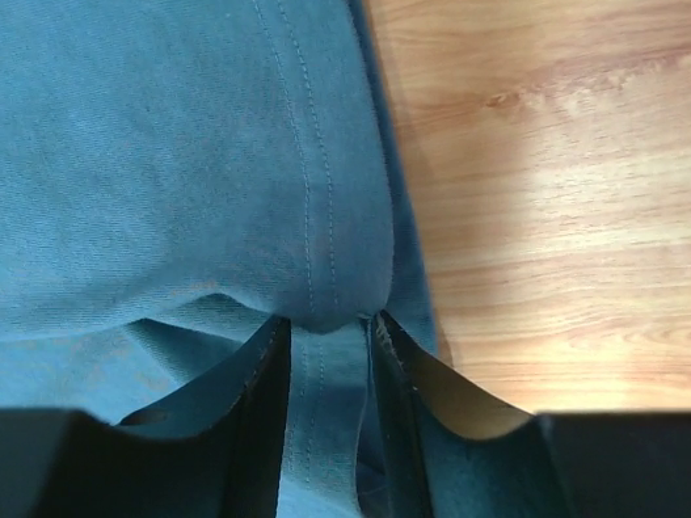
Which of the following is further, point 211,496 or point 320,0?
point 320,0

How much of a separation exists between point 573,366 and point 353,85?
0.100 metres

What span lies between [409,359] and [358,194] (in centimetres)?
4.7

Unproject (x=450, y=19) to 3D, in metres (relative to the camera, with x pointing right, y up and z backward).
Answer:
(0.024, 0.054, -0.114)

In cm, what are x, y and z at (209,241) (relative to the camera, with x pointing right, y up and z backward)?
(-3.8, 0.5, -14.2)

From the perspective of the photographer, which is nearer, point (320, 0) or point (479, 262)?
point (320, 0)

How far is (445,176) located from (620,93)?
0.043 meters

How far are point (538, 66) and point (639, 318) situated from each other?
2.83 inches

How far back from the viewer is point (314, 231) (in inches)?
5.32

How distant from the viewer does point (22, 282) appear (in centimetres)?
16.0

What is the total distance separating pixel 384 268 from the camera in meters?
0.137

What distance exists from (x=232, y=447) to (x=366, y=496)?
12.9 cm

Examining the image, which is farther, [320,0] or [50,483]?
[320,0]

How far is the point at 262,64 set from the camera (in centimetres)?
12.3

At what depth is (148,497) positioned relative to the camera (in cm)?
4.4

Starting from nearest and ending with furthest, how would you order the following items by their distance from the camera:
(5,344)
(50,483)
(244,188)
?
(50,483) → (244,188) → (5,344)

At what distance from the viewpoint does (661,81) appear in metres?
0.111

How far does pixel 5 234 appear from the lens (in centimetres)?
15.5

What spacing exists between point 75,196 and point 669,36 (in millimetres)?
155

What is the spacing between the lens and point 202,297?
150 mm

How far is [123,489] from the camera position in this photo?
39 millimetres

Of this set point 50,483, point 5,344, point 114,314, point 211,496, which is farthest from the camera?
point 5,344

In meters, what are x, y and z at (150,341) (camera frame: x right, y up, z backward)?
(-0.066, -0.028, -0.169)
